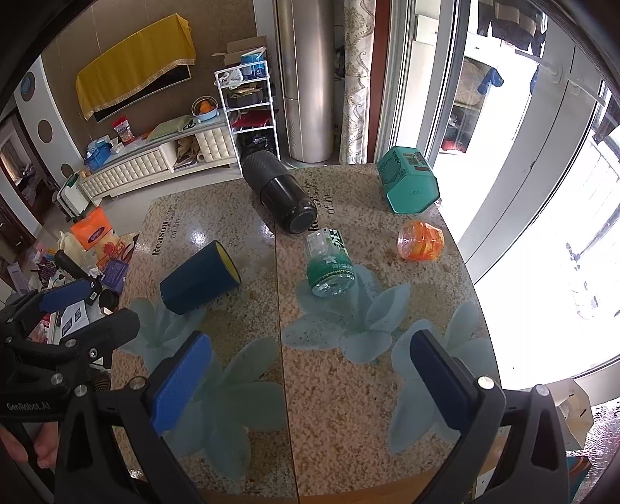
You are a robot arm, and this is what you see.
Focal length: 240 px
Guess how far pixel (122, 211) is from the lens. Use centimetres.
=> 159.5
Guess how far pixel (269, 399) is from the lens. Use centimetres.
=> 26.8
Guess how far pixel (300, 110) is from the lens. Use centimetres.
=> 129.3
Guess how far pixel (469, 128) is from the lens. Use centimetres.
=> 129.1
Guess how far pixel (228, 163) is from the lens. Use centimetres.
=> 165.5
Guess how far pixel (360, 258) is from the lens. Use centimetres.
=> 37.2
